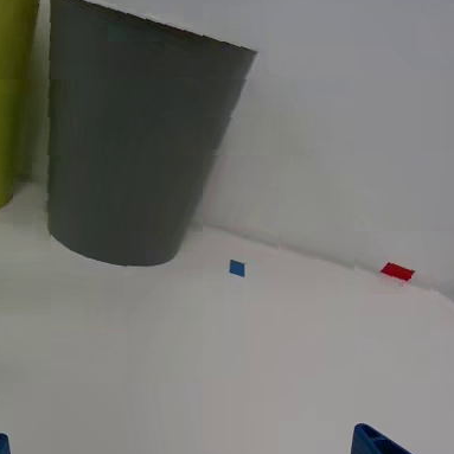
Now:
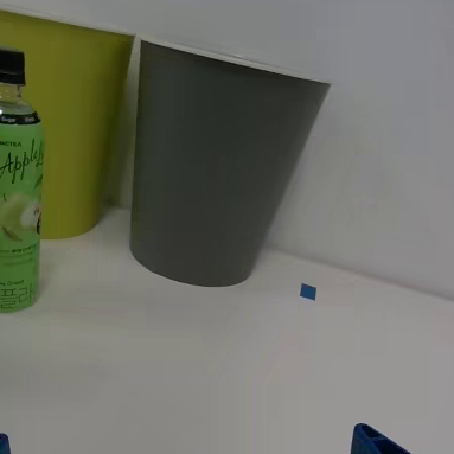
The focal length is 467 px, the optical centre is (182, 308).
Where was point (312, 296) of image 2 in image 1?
[241, 273]
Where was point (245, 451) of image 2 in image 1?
[187, 440]
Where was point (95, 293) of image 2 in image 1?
[12, 278]
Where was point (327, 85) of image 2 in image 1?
[254, 53]
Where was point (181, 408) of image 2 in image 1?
[116, 400]
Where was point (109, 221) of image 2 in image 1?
[23, 196]
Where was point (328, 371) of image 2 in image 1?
[263, 349]
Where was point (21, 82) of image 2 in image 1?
out of view
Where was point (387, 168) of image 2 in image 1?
[309, 142]
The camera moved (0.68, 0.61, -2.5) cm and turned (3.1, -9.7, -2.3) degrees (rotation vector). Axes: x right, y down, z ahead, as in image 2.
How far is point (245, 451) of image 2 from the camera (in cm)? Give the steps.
Same point in image 1: (187, 440)
Lens distortion: small
Without the rotation = (187, 440) rotated by (-3.1, 9.7, 2.3) degrees = (262, 472)
Parallax in y = 472 - 451 = 21 px
Pixels from centre = 472 - 308 = 164 px
Depth = (focal length * move down - pixels from centre * move ahead) / parallax = (467 * 0.61 - 164 * (-2.5)) / 21 = (284.87 - (-410)) / 21 = 694.87 / 21 = 33.1 cm
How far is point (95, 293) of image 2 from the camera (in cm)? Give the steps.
Same point in image 1: (12, 278)
Lens distortion: small
Without the rotation = (12, 278) rotated by (-3.1, 9.7, 2.3) degrees = (98, 299)
Parallax in y = 299 - 293 = 6 px, too small to triangulate
Estimated depth: about 46.7 cm
